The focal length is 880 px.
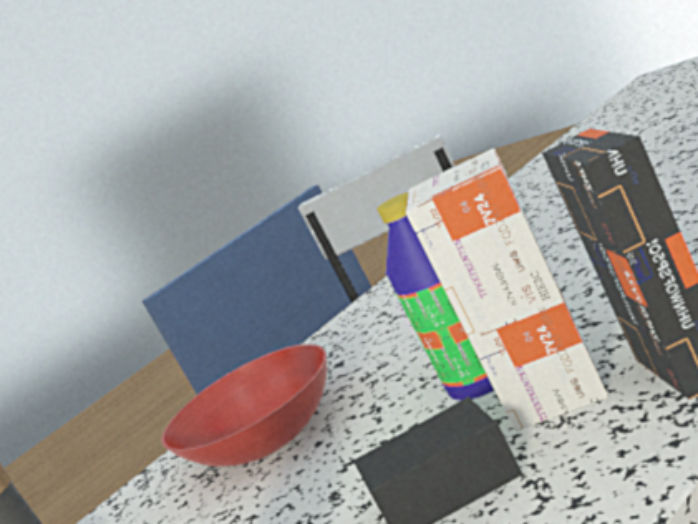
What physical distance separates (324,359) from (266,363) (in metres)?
0.123

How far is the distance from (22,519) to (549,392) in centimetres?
40.5

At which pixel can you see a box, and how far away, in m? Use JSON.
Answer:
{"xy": [436, 468], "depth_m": 0.603}

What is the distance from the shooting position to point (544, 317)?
0.647m

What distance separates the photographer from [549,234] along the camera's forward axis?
1.067 metres

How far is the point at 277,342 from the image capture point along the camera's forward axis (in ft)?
8.970

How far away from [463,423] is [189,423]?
0.394m

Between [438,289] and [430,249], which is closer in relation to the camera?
[430,249]

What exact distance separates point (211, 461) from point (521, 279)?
356mm

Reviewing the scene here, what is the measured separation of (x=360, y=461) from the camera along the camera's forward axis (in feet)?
2.112

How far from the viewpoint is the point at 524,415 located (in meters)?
0.672

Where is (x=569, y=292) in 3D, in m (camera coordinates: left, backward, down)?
(-0.212, -0.878, 0.030)

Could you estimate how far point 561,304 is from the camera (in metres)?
0.643

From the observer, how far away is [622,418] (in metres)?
0.627

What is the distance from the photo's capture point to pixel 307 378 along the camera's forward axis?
927 mm

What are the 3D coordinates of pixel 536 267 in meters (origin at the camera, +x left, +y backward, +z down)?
(-0.131, -0.637, 0.005)
